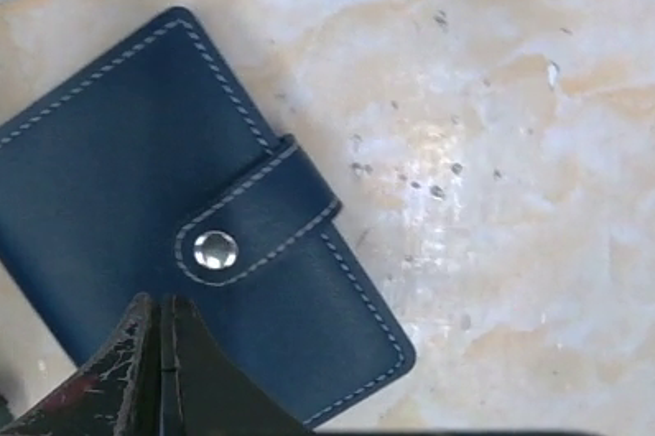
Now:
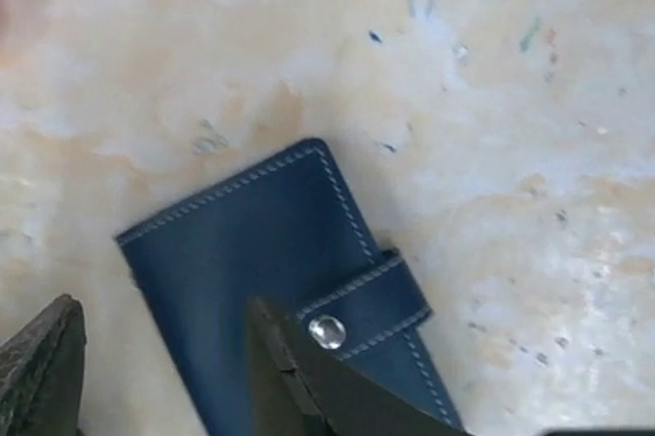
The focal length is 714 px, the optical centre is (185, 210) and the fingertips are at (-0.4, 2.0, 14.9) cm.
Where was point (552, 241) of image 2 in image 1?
[433, 50]
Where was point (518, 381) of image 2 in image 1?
[414, 223]
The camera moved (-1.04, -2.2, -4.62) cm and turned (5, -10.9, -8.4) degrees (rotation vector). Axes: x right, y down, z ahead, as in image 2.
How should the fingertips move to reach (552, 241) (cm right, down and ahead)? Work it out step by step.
Match in image 1: (433, 50)
Lens distortion: small
Corrected for the turn = (433, 50) rotated by (-5, 10.9, 8.4) degrees = (611, 154)
Shift in y = 154 - 241 = -87 px
Pixels from centre = 154 - 210 = -56 px
Depth = (focal length * move down - pixels from centre * move ahead) / shift = (714 * (-2.2) - (-56) * (-4.62)) / (-87) = (-1570.8 - 258.72) / (-87) = -1829.52 / (-87) = 21.0 cm
Right of the camera = (x - centre x) * depth / focal length = (552 - 185) * 21.0 / 714 = 10.8 cm
Down from the camera = (y - centre y) * depth / focal length = (241 - 210) * 21.0 / 714 = 0.9 cm
Offset = (right, down, depth) - fingertips = (10.8, 0.9, 21.0) - (-0.4, 2.0, 14.9) = (11.2, -1.1, 6.1) cm
If I closed now, would that point be between the fingertips? no
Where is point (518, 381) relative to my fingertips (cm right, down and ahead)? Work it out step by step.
Match in image 1: (414, 223)
Lens distortion: small
Corrected for the turn = (414, 223) rotated by (-5, 10.9, 8.4) degrees = (568, 336)
Shift in x = 568 - 518 = 50 px
Pixels from centre = 568 - 185 = 383 px
Depth = (focal length * move right - pixels from centre * move ahead) / shift = (714 * (-1.04) - 383 * (-4.62)) / 50 = (-742.56 - (-1769.46)) / 50 = 1026.9 / 50 = 20.5 cm
Right of the camera = (x - centre x) * depth / focal length = (518 - 185) * 20.5 / 714 = 9.6 cm
Down from the camera = (y - centre y) * depth / focal length = (381 - 210) * 20.5 / 714 = 4.9 cm
Offset = (right, down, depth) - fingertips = (9.6, 4.9, 20.5) - (-0.4, 2.0, 14.9) = (10.0, 2.9, 5.6) cm
If I closed now, would that point be between the fingertips? no
